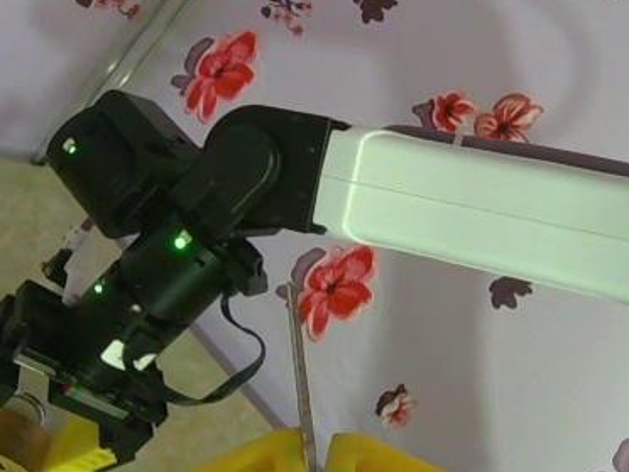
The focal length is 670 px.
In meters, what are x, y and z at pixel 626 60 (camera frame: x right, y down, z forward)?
(0.294, -0.166, 0.620)

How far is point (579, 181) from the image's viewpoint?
28.6cm

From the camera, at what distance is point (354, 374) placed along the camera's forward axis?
70.1cm

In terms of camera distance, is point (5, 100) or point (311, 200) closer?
point (311, 200)

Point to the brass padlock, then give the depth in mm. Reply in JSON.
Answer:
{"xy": [7, 439], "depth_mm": 409}

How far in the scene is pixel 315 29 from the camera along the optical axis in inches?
28.38

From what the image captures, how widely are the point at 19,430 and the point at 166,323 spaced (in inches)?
5.53

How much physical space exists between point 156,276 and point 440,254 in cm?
14.8

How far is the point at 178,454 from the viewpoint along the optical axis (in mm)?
544

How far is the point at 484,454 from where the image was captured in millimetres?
656

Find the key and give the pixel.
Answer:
[301, 374]

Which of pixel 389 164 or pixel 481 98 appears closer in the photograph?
pixel 389 164

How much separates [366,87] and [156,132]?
0.379 m

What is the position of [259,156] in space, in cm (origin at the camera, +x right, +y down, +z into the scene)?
(-2.6, -3.8, 31.7)

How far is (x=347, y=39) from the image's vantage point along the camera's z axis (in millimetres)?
710

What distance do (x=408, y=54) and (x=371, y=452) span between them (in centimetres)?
64.8

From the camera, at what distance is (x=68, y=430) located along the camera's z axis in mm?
432

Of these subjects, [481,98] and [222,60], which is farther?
[222,60]

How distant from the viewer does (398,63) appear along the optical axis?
69.2cm
